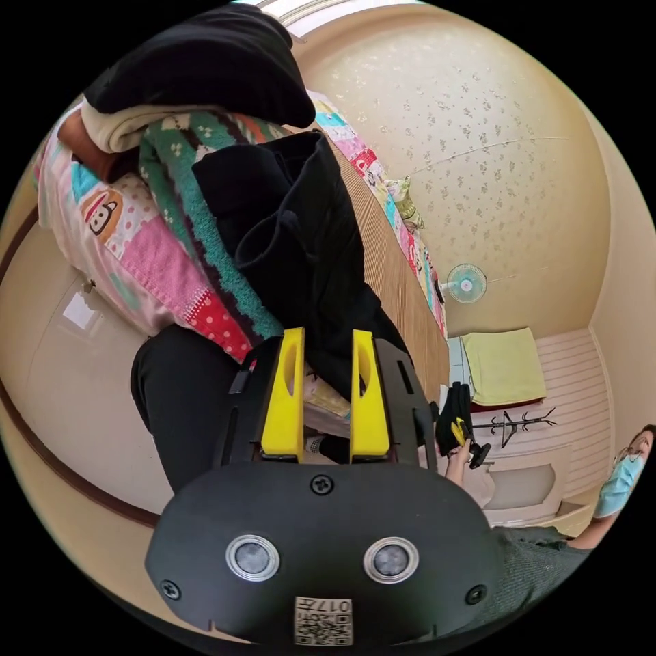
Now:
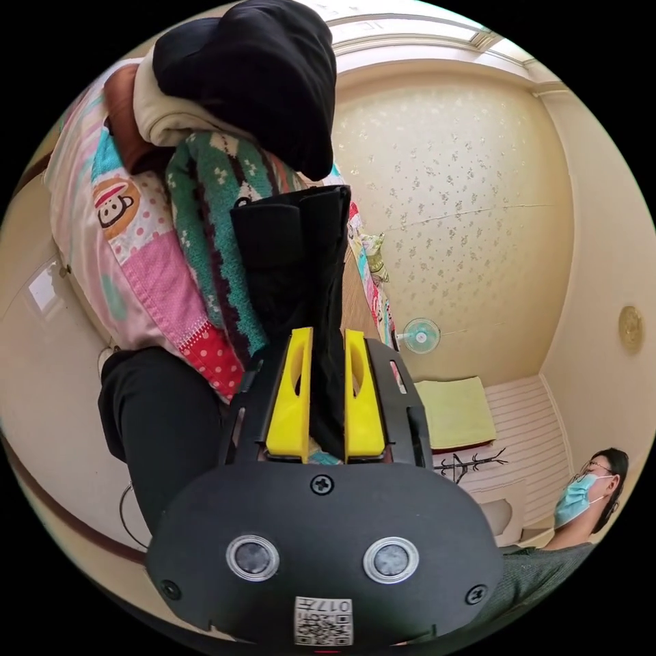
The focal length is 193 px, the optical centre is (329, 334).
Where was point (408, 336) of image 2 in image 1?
[452, 285]
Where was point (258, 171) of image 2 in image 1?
[215, 131]
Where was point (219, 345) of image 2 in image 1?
[222, 309]
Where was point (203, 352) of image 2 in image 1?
[209, 319]
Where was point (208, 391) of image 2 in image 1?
[222, 357]
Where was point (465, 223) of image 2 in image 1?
[495, 156]
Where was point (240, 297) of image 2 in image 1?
[216, 254]
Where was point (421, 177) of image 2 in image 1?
[435, 112]
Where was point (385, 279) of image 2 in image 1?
[419, 225]
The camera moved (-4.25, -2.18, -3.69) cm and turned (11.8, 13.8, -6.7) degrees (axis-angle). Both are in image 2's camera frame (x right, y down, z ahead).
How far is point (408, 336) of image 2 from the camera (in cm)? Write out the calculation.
Match in image 1: (452, 285)
Lens distortion: too large to triangulate
Estimated depth ≈ 196.9 cm
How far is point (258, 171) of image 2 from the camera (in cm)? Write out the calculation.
Match in image 1: (215, 131)
Lens distortion: too large to triangulate
Estimated depth ≈ 15.5 cm
